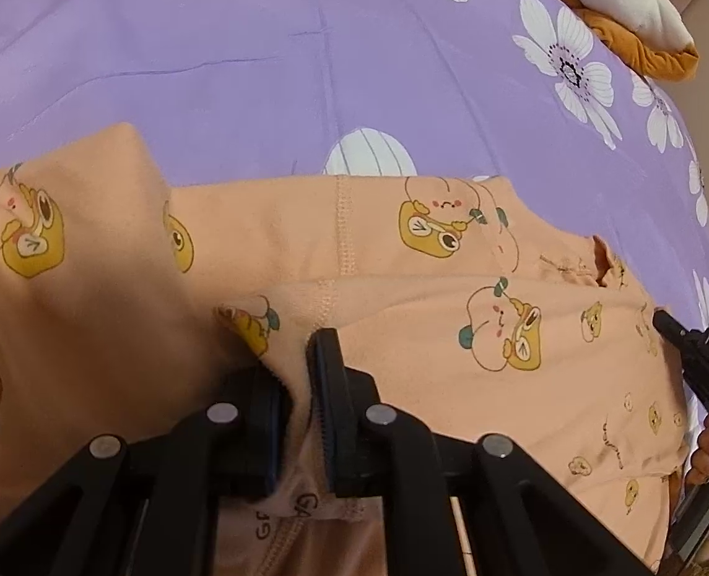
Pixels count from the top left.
Tell me how far into the scene the purple flowered bedsheet at pixel (205, 46) sits, measured from the camera. In cm, please.
Answer:
14.7 centimeters.
Work out whether the surface at (233, 196) or the small peach garment at pixel (63, 287) is the more distant one.
Answer:
The surface at (233, 196).
Depth-wise, which is further back, the surface at (27, 272) or the surface at (291, 151)?
Answer:
The surface at (291, 151).
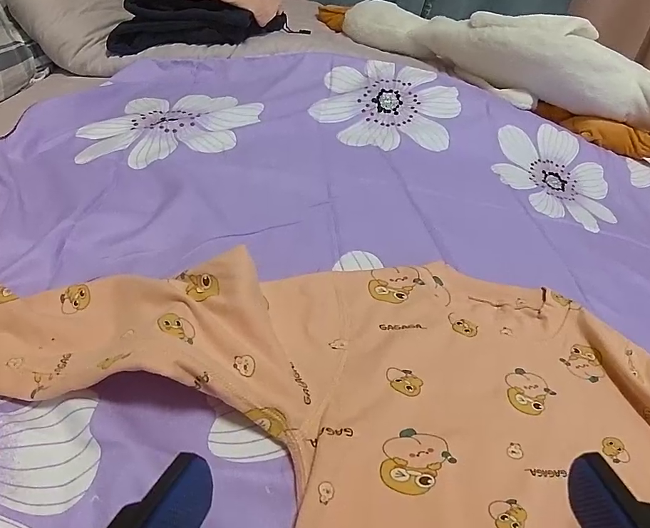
Tell me how far into the scene the purple flowered sheet at pixel (324, 183) sits, measured from the camera. In cm, please.
Answer:
47.8 centimeters.
Work out whether the surface at (616, 77) or the surface at (502, 199) is the more distant one.
Answer:
The surface at (616, 77).
Depth-wise, which is further back, the surface at (446, 204) or the surface at (221, 427)?
Answer:
The surface at (446, 204).
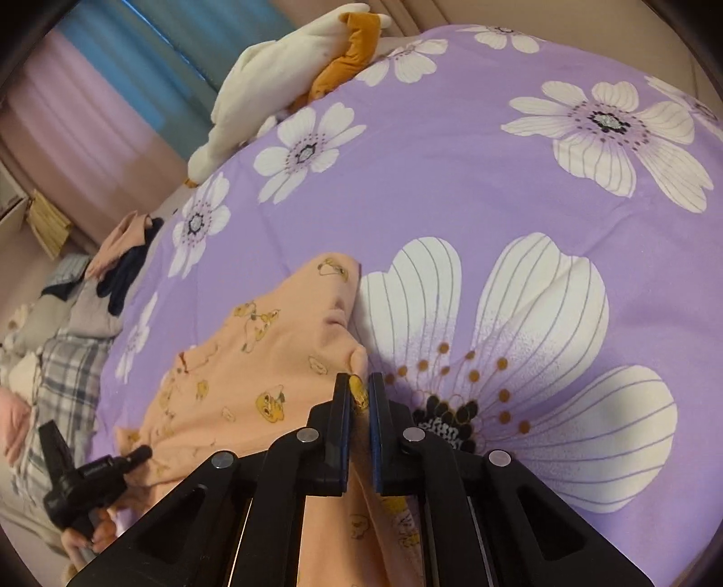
Tell me how far into the scene the plush toy at pixel (280, 90) sits, measured from the camera. In cm, please.
Answer:
45.6 centimeters.
Work out whether the surface at (358, 114) or the peach garment at pixel (253, 361) is the more distant one.
Answer:
The surface at (358, 114).
Depth-wise, which is further back, the surface at (557, 257) or the surface at (200, 345)?
Answer:
The surface at (200, 345).
